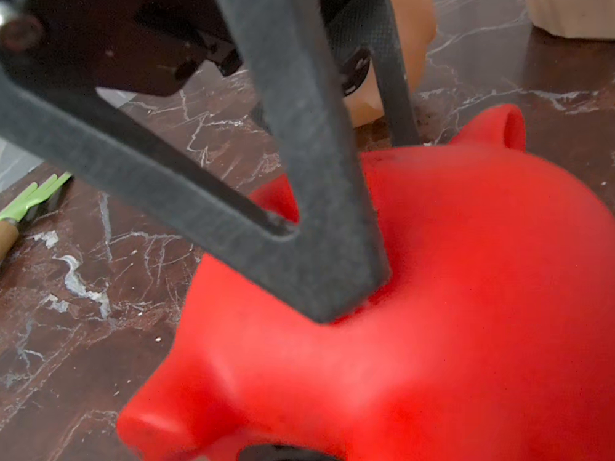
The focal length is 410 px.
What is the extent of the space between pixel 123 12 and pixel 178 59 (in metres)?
0.045

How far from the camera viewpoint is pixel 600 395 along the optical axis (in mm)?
69

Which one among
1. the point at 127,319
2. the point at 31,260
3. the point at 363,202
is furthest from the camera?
the point at 31,260

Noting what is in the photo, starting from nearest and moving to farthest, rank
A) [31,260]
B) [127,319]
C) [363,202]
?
[363,202]
[127,319]
[31,260]

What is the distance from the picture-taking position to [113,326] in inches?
10.29

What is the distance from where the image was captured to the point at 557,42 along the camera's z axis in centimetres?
28.9

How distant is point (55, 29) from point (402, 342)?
74 millimetres

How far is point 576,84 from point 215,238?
0.268m

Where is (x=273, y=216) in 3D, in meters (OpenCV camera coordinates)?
(-0.006, -0.002, 0.072)

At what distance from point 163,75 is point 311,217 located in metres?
0.077

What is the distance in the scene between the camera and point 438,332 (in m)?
0.069

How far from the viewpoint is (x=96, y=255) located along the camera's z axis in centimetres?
33.3

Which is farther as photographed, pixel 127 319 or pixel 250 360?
pixel 127 319

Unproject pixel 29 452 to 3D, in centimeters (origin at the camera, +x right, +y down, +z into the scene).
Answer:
(-14.0, 10.5, 21.5)

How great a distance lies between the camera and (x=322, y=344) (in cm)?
7.6

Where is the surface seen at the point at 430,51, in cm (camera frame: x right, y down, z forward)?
(10.7, -14.3, 35.6)

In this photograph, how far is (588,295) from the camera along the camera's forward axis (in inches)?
2.85

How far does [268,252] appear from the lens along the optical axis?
69 mm

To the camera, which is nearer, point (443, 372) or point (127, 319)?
point (443, 372)

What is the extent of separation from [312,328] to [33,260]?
14.84 inches

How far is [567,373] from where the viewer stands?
2.69 inches

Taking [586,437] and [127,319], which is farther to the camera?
[127,319]

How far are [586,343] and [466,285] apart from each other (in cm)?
2.3
